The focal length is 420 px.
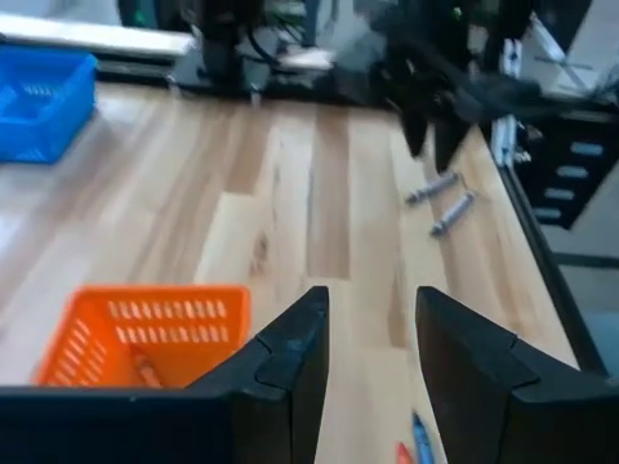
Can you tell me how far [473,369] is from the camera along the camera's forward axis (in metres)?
0.069

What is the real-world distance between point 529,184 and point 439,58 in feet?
1.345

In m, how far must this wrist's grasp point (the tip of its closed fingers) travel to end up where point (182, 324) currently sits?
0.222

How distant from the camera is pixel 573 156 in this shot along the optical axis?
59.2 centimetres

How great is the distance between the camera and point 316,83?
569mm

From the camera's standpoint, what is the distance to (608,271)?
61.07 inches

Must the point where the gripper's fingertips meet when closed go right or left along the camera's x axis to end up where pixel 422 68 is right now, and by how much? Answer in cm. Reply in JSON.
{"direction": "right", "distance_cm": 6.8}

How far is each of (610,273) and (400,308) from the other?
1.634 meters

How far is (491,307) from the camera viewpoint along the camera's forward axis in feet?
1.156

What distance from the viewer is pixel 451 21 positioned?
0.982ft

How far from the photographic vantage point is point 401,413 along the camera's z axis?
28.5 centimetres

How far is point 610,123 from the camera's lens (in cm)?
55.8

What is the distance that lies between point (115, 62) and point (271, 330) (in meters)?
0.641

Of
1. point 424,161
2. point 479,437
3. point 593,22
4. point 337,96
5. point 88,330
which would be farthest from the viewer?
point 593,22

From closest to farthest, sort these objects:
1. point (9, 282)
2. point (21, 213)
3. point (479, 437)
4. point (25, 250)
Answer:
point (479, 437), point (9, 282), point (25, 250), point (21, 213)

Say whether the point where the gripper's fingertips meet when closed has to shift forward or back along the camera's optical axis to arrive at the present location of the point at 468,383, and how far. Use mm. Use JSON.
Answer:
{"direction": "back", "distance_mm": 37}

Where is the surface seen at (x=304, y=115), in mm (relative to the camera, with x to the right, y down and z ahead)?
(-5, -156, 561)

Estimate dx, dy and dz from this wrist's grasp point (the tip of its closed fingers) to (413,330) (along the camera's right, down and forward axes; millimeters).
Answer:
(66, 60, 225)

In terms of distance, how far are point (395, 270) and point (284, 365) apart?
12.73 inches

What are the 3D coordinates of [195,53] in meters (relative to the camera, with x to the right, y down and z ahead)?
(-0.161, -0.254, 0.605)

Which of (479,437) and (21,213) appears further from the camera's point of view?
(21,213)

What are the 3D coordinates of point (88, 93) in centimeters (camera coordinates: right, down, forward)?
(-26.0, -16.4, 51.0)

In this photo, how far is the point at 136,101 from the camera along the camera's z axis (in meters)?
0.558

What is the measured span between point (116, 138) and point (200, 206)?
0.159m

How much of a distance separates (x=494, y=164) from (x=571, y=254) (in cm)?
139.3

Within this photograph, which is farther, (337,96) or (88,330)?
(337,96)

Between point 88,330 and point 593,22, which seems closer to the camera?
point 88,330
